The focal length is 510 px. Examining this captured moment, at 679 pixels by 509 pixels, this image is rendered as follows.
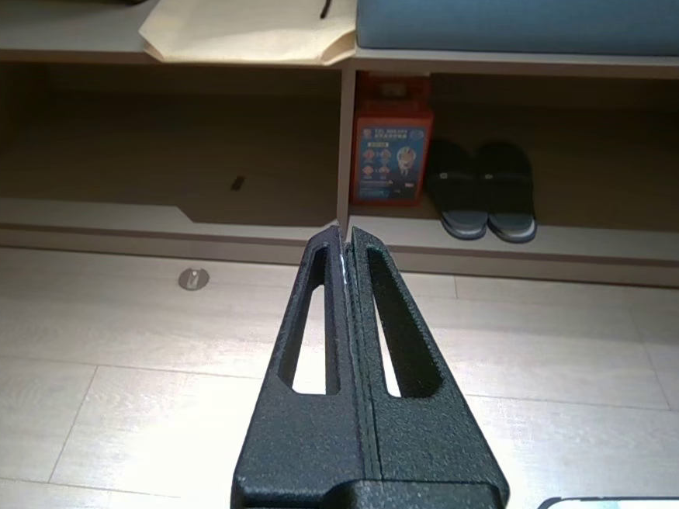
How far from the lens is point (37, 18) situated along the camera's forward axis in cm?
75.1

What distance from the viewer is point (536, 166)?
110.3 cm

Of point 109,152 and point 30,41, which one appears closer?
point 30,41

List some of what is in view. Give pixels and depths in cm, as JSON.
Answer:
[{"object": "shoe shelf", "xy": [577, 253], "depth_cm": 94.1}]

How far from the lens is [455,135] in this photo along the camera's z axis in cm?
116.8

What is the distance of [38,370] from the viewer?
80.5 centimetres

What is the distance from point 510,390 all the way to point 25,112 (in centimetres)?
122.5

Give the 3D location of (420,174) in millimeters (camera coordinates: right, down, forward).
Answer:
(148, -148, 949)

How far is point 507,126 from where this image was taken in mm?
1200

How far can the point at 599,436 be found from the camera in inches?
30.85

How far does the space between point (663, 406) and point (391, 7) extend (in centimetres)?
72.7

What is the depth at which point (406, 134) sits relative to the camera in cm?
89.3

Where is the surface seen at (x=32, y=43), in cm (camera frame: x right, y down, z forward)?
(-44.4, -30.6, 69.9)

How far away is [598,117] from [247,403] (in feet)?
3.392

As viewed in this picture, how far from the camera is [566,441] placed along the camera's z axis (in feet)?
2.542

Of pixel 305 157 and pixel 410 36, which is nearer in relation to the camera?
pixel 410 36

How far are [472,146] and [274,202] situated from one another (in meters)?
0.464

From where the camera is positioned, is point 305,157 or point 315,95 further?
point 315,95
